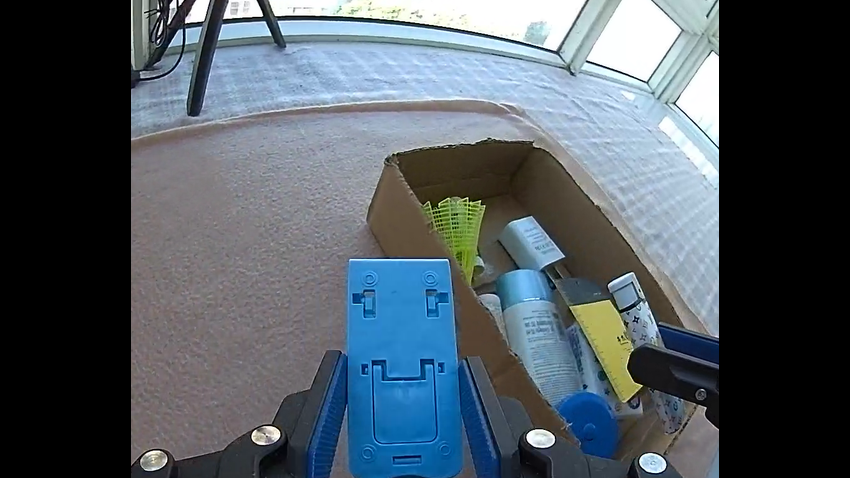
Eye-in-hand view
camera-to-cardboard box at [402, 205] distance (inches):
9.5
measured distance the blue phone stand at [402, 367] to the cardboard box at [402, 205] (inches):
5.5
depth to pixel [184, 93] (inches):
12.8
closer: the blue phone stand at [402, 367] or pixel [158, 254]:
blue phone stand at [402, 367]
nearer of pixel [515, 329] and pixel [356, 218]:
pixel [515, 329]
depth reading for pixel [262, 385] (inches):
7.5
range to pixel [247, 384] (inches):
7.3
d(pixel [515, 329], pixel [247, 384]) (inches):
6.7
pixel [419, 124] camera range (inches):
16.3
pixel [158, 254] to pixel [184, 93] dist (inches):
8.4
